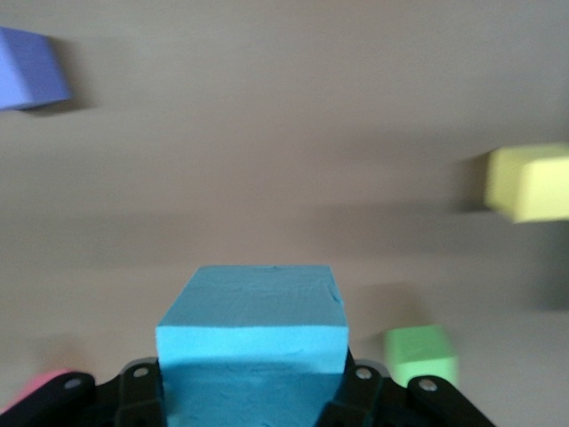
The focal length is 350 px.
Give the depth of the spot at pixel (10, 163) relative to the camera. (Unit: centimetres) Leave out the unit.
39.4
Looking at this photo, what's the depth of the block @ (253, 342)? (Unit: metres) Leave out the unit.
0.111
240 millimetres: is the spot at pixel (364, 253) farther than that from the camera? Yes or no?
Yes
